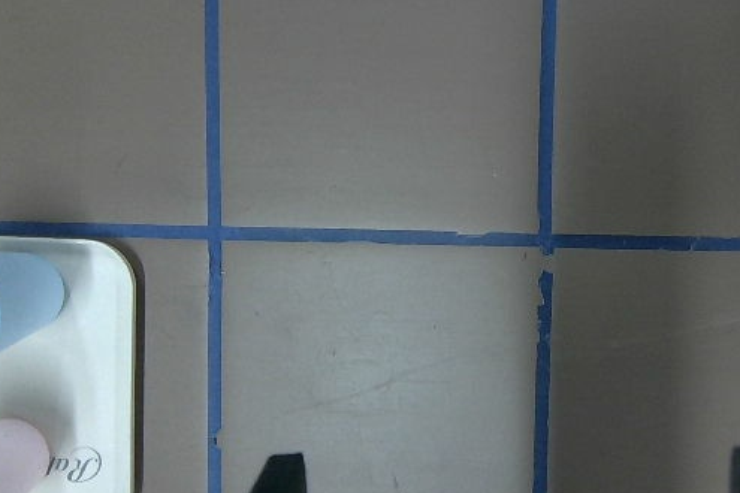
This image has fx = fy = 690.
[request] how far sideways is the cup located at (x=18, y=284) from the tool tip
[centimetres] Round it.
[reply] 31 centimetres left to line up with the cup located at (x=18, y=284).
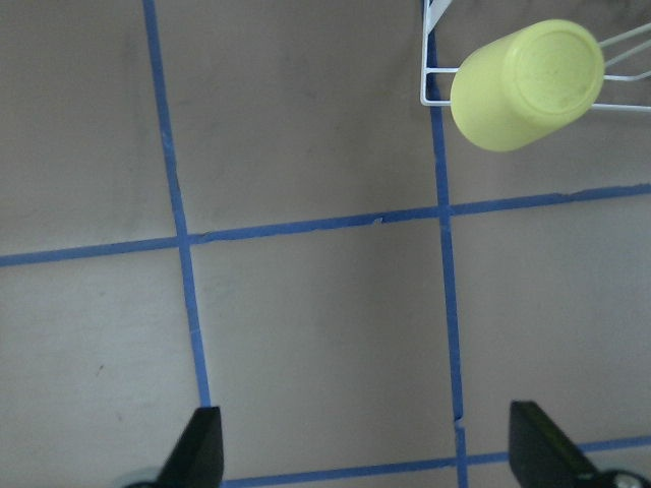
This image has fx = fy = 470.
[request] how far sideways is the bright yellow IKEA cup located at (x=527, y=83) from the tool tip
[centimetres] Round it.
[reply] 10 centimetres right to line up with the bright yellow IKEA cup located at (x=527, y=83).
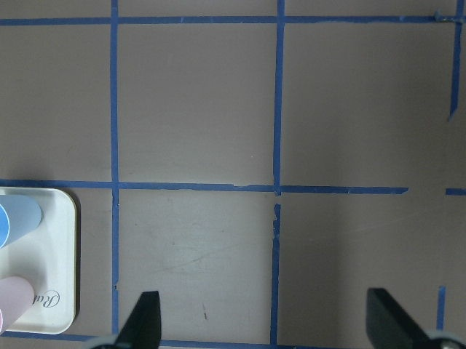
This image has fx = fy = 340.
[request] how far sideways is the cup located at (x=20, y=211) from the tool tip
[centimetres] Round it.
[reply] 30 centimetres left to line up with the cup located at (x=20, y=211).
